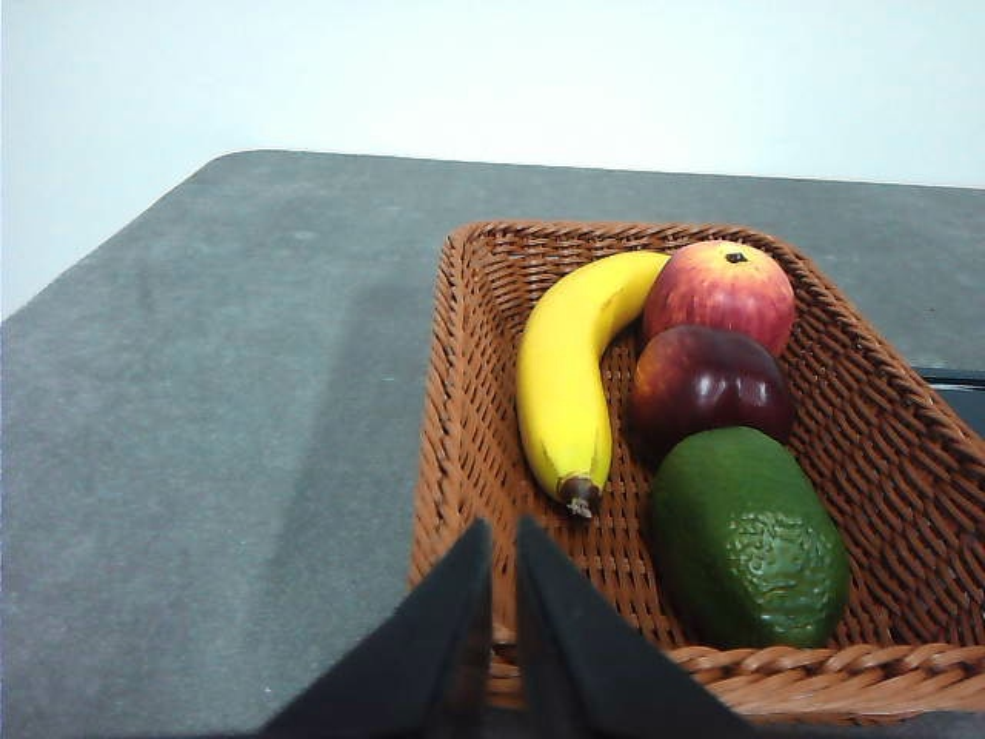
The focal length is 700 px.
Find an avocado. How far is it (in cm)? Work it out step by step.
Position in the image: (750, 539)
Edges: (650, 538), (841, 535)
Span in pixels = sqrt((841 - 650)**2 + (538 - 535)**2) = 191 px
Real span ~ 6.2 cm
Depth = focal length * real span / span in pixels = 700 * 6.2 / 191 = 22.7 cm
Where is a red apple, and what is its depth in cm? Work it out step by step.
Position in the image: (719, 291)
Edges: (653, 285), (796, 303)
Span in pixels = sqrt((796 - 653)**2 + (303 - 285)**2) = 144 px
Real span ~ 6.6 cm
Depth = focal length * real span / span in pixels = 700 * 6.6 / 144 = 32.1 cm
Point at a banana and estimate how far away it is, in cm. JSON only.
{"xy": [568, 371], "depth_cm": 29.6}
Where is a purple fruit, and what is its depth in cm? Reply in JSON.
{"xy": [708, 387], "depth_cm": 27.0}
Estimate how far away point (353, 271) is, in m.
0.47
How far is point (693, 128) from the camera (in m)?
0.69
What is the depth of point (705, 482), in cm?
22.9
